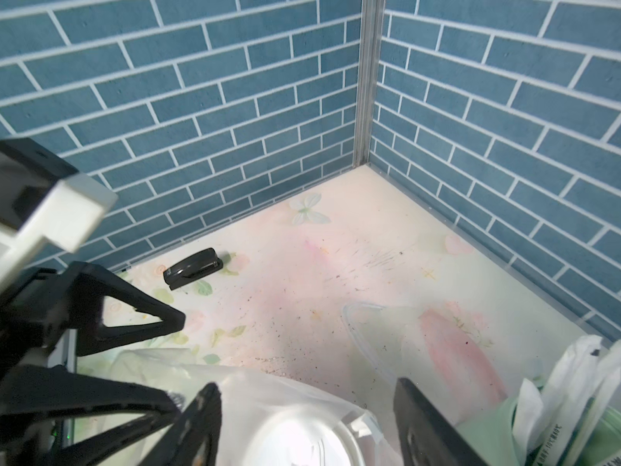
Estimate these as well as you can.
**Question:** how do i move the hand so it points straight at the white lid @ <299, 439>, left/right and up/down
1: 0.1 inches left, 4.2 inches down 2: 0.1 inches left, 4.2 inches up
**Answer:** 1: 0.1 inches left, 4.2 inches down

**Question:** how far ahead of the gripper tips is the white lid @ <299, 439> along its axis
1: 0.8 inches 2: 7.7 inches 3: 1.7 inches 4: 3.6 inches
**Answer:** 3: 1.7 inches

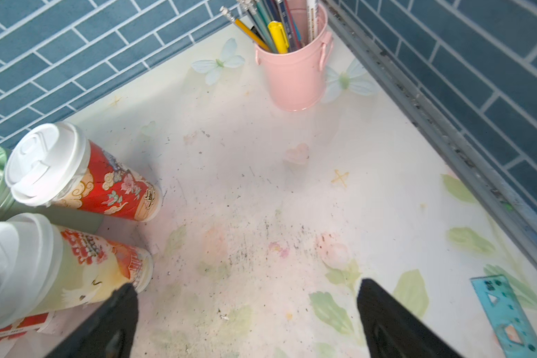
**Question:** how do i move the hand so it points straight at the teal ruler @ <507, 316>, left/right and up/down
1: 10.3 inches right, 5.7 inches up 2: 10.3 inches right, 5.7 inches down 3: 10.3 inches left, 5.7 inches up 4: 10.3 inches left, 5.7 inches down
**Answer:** 2: 10.3 inches right, 5.7 inches down

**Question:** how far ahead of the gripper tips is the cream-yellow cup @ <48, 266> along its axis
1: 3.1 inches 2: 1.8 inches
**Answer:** 1: 3.1 inches

